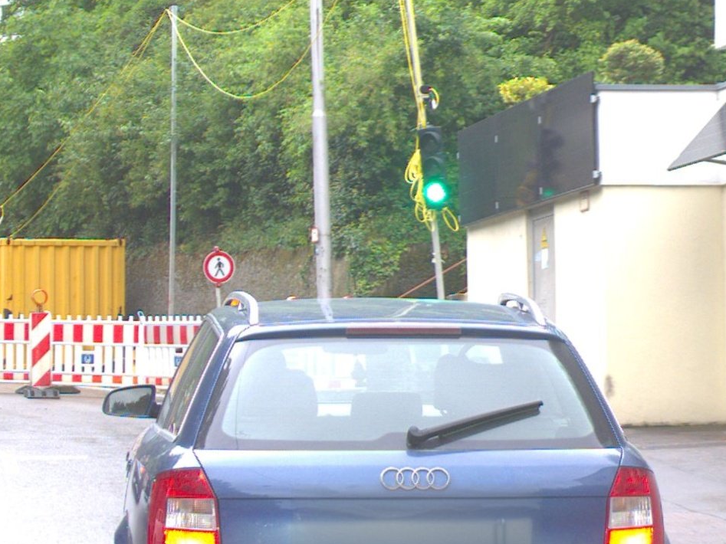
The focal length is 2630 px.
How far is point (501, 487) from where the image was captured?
23.6 feet

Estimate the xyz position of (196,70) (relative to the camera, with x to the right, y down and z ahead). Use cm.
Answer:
(-269, -324, 4262)

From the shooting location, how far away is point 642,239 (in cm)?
2616

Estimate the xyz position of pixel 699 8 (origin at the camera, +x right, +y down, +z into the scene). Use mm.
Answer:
(4962, -3866, 38655)

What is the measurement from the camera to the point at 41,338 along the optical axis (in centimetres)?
3759

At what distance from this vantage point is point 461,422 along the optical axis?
740 centimetres

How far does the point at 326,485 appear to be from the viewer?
7.15 metres

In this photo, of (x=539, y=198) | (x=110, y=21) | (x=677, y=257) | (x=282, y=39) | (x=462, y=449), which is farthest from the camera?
(x=110, y=21)

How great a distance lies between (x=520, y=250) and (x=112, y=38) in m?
20.0

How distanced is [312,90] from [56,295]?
5414 millimetres

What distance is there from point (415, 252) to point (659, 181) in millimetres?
10585

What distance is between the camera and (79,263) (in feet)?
145

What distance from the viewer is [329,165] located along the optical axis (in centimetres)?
3854

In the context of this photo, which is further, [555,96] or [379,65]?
[379,65]

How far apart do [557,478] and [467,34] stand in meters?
29.3

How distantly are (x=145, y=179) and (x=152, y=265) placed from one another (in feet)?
4.92

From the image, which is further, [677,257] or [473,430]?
[677,257]

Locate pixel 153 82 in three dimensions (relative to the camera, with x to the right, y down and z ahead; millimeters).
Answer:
(-3521, -3171, 44305)

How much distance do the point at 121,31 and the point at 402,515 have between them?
41767 mm

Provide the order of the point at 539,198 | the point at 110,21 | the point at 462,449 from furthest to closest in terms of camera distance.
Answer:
the point at 110,21, the point at 539,198, the point at 462,449

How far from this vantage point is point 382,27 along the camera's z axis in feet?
128

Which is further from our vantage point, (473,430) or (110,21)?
(110,21)

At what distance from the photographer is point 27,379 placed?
124 feet
